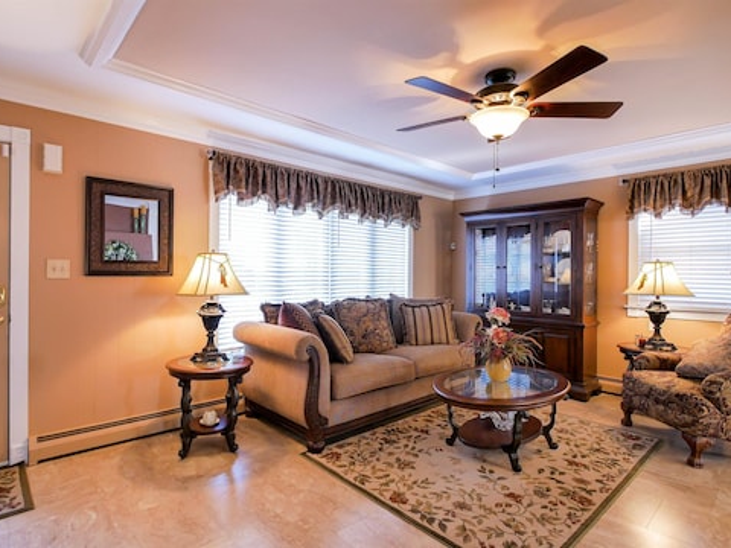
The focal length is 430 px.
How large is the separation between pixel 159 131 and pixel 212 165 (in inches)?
18.4

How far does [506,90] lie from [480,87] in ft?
1.35

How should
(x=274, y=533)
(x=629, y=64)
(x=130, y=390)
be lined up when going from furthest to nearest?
(x=130, y=390), (x=629, y=64), (x=274, y=533)

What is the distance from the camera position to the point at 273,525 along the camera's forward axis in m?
2.10

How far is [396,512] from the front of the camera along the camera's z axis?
7.36ft

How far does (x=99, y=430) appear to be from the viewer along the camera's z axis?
116 inches

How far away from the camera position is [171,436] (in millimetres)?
3184

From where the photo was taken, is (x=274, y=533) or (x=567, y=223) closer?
(x=274, y=533)

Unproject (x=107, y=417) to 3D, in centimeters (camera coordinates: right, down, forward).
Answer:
(-185, 103, 299)

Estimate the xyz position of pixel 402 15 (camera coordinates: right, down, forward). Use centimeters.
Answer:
(17, -121, 204)

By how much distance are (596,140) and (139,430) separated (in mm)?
4504

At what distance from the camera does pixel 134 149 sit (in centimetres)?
313

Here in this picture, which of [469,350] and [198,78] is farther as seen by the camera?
[469,350]

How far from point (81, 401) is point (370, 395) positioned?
80.6 inches

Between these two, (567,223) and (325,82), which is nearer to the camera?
(325,82)

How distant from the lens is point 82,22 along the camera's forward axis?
203 centimetres

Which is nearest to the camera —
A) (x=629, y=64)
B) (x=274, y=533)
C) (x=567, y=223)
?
(x=274, y=533)

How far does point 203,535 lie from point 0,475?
1.51 meters

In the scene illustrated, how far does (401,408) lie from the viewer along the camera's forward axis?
3.62 metres

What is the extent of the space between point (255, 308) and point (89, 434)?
5.21 feet

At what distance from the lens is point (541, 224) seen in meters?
4.75

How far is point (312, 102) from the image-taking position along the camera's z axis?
3.03m

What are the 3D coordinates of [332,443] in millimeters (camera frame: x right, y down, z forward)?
(-240, 1215, 3075)
